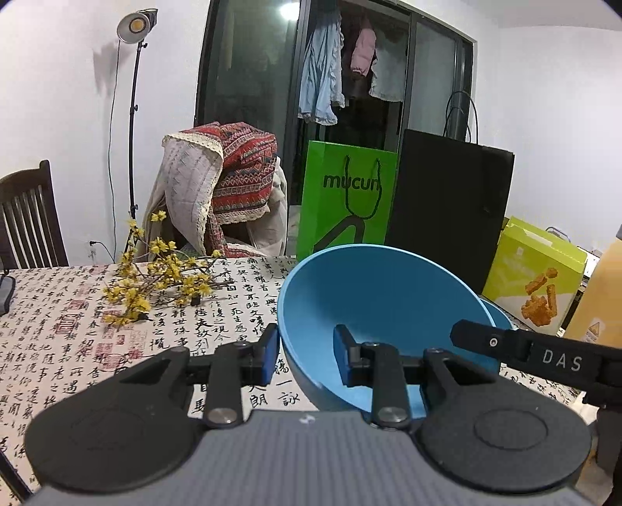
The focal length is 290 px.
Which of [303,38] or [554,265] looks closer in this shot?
[554,265]

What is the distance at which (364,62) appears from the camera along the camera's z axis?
2.244 m

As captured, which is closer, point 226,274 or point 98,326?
point 98,326

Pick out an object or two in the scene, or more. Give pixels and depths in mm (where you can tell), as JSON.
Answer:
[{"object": "table", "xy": [58, 331]}, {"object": "green bag", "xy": [346, 199], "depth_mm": 559}, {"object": "blue bowl", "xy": [385, 296], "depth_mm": 234}]

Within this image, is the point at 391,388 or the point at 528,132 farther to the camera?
the point at 528,132

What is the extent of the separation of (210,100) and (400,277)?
6.308ft

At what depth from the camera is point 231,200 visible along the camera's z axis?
1.060m

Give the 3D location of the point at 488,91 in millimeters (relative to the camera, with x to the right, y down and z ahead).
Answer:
(1838, -1708, 2186)

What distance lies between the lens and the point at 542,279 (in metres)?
0.458

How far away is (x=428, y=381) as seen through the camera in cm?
8.7

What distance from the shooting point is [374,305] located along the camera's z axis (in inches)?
9.30

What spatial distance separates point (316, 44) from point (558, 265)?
2731mm

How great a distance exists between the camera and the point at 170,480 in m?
0.037

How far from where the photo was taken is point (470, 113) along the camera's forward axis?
2279 mm

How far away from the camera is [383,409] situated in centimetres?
6.3

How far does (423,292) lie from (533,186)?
275.0 centimetres

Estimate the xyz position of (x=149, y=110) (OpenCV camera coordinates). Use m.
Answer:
(-0.949, -0.879, 1.374)

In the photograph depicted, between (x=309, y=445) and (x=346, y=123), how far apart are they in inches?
121.21
